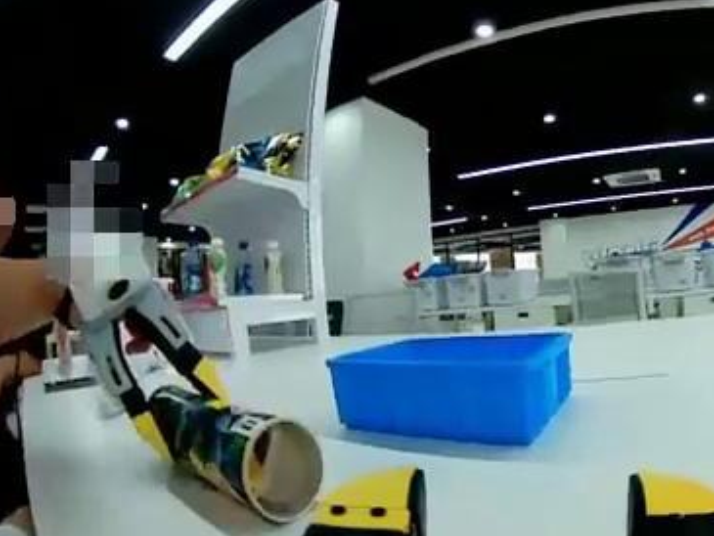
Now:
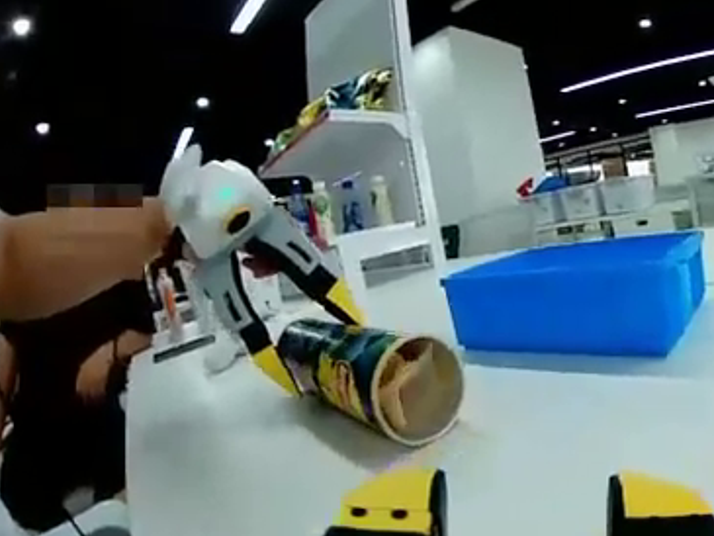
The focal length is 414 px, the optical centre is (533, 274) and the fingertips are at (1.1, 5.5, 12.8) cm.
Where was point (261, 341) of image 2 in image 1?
[139, 405]
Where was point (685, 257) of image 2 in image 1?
[551, 357]
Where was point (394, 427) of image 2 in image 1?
[261, 501]
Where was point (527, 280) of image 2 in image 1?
[403, 369]
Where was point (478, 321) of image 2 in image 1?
[358, 401]
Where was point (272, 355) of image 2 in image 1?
[149, 418]
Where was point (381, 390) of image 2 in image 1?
[252, 463]
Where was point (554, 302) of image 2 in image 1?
[428, 391]
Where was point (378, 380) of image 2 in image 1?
[250, 453]
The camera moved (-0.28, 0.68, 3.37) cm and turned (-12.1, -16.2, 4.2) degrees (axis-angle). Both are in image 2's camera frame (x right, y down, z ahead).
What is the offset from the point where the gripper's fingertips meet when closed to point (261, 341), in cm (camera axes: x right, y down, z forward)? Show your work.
In image 1: (139, 405)
Lens distortion: too large to triangulate
Estimated depth ≈ 26.8 cm
Right of the camera ≈ -21.2 cm
Down from the camera ≈ 5.2 cm
From the fingertips = (right, down, depth) − fingertips = (-21.2, 5.2, 26.8) − (1.1, 5.5, 12.8) = (-22.3, -0.3, 14.0) cm
If I closed now, would that point be between the fingertips? no
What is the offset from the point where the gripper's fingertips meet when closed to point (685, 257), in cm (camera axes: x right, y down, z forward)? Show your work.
In image 1: (551, 357)
Lens distortion: too large to triangulate
Estimated depth ≈ 31.2 cm
Right of the camera ≈ 12.0 cm
Down from the camera ≈ -1.4 cm
From the fingertips = (right, down, depth) − fingertips = (12.0, -1.4, 31.2) − (1.1, 5.5, 12.8) = (10.9, -6.9, 18.4) cm
If I closed now, would that point be between the fingertips? no
